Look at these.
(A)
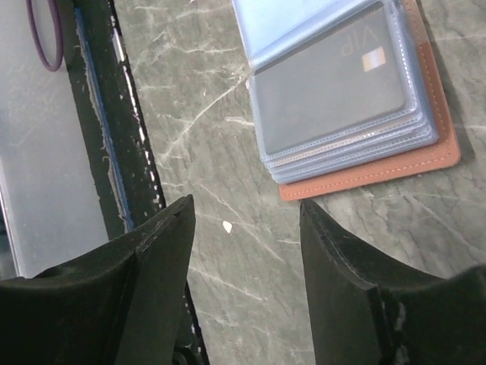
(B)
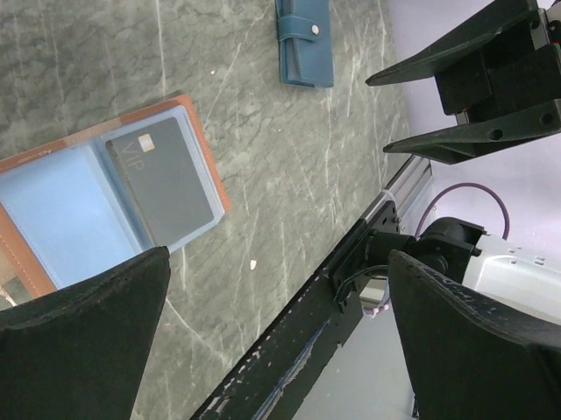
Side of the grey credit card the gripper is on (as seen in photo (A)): left
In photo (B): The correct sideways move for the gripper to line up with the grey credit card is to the left.
